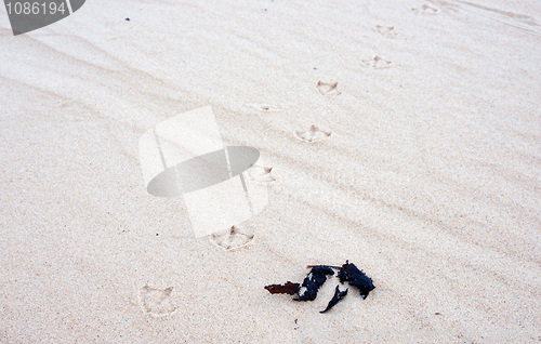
The longest visible dimension of the bird footprint at <231, 239> is 7.8 cm.
The z-distance from the camera to the dark seaweed at <314, 282> is 106.2 cm.
The longest side of the dried debris on sand is approximately 17.4 cm.
Along the camera's viewing axis, the brown seaweed piece at <356, 278> is 106.9 cm out.
